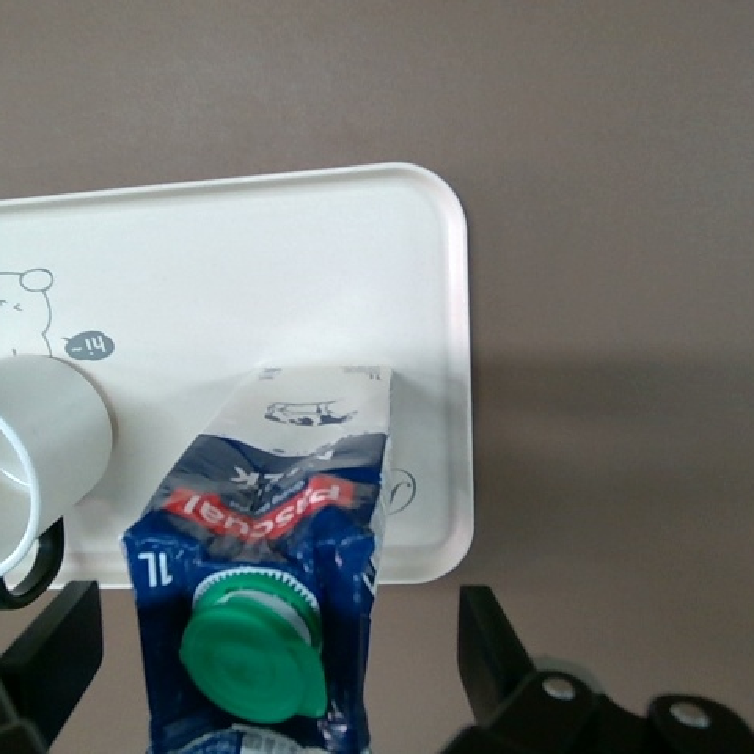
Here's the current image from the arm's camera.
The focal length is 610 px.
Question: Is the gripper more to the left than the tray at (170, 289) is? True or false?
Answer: False.

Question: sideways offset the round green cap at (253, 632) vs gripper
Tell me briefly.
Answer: Estimate: 0.5 centimeters to the left.

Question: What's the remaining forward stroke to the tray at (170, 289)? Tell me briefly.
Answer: About 16.9 centimeters.

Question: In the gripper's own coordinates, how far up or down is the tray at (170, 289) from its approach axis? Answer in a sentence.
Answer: That's 8.8 centimeters up, gripper frame.

